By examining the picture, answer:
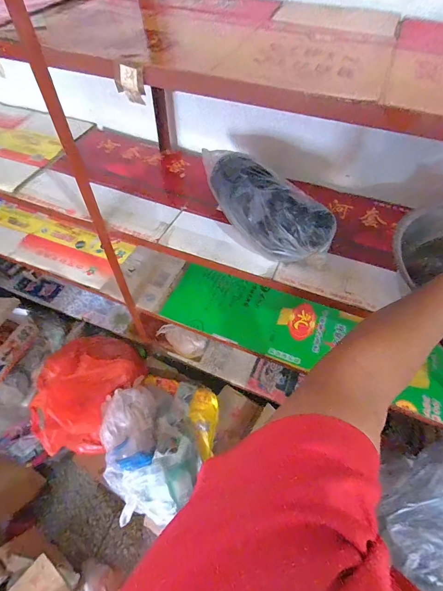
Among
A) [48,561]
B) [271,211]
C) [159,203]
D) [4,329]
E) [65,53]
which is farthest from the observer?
[4,329]

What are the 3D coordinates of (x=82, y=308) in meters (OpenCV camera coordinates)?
(-0.570, 0.053, 1.207)

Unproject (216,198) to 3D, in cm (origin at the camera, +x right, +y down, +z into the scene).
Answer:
(-1.0, -20.3, 62.8)

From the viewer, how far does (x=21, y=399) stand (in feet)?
3.503

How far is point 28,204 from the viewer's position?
676 millimetres

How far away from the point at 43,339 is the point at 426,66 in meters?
1.245

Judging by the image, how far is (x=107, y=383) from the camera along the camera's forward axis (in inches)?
37.47

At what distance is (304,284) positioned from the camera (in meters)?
0.554

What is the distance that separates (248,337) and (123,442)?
0.439 metres

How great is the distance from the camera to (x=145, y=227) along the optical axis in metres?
0.630

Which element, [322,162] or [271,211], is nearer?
[271,211]

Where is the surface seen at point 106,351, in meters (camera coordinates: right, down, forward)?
(-0.412, 0.200, 1.053)

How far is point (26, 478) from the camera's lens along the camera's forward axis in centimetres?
111.2

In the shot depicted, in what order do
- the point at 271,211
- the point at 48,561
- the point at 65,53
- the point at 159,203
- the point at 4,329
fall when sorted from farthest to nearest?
the point at 4,329 > the point at 48,561 > the point at 159,203 > the point at 271,211 > the point at 65,53

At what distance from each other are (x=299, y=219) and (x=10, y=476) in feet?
4.406

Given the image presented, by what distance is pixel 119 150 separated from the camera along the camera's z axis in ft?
2.555

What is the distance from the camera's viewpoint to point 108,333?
1119 mm

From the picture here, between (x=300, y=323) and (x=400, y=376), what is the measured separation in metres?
0.539

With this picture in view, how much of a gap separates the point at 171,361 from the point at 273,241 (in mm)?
714

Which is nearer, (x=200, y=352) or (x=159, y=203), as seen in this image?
(x=159, y=203)

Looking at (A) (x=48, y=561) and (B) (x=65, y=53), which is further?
(A) (x=48, y=561)

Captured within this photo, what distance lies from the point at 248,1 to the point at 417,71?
33.2 centimetres

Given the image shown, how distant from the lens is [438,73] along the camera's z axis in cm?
35.9
